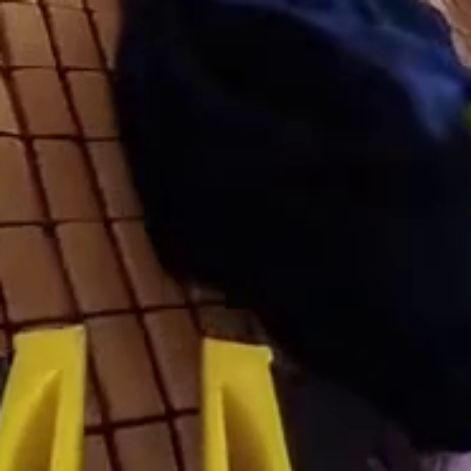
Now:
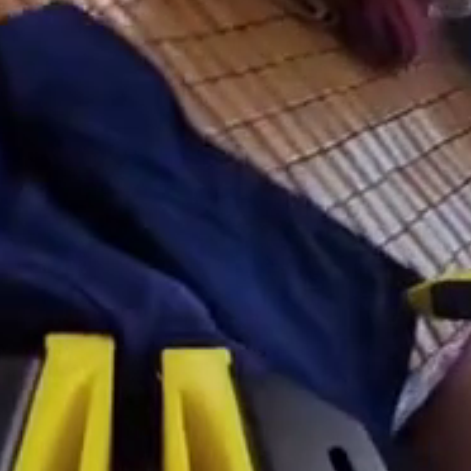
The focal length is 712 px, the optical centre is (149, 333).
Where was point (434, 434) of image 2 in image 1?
out of view
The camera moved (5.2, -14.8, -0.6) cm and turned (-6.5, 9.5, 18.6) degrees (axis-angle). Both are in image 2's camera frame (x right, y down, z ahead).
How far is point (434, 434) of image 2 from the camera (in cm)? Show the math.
Match in image 1: out of view, so can't triangulate
Depth ≈ 61.6 cm
